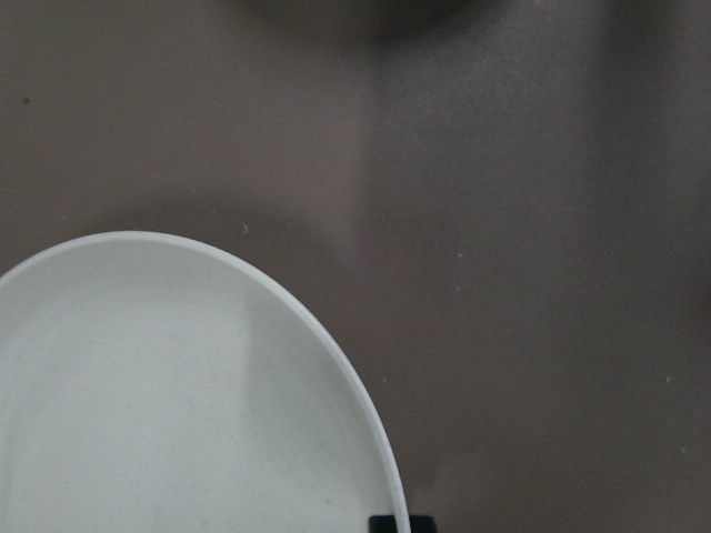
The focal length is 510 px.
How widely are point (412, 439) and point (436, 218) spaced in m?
0.08

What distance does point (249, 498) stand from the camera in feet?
0.64

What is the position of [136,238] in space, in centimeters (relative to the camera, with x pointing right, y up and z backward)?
(-8.2, 1.0, -19.1)

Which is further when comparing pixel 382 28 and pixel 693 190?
pixel 382 28

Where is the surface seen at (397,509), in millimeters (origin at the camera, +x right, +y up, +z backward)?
(14, -83, -175)

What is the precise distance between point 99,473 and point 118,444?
0.047 feet

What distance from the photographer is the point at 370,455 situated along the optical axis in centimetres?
18.2

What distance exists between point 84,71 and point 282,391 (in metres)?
0.16

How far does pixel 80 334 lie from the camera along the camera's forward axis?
0.674 feet

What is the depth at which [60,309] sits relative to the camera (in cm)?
20.3

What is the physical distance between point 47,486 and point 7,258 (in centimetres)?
9.8

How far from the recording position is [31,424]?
212 millimetres

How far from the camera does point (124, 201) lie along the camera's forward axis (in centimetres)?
21.5

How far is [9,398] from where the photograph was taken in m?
0.21

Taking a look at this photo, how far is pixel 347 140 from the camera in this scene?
0.669ft

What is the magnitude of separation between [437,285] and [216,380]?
92 mm

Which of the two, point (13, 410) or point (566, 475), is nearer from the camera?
point (566, 475)

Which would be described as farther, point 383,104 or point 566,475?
point 383,104

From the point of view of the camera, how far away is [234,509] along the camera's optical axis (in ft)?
0.64

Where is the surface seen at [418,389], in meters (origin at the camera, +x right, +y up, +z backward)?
(0.023, -0.046, -0.191)

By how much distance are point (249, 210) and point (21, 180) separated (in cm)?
10.5
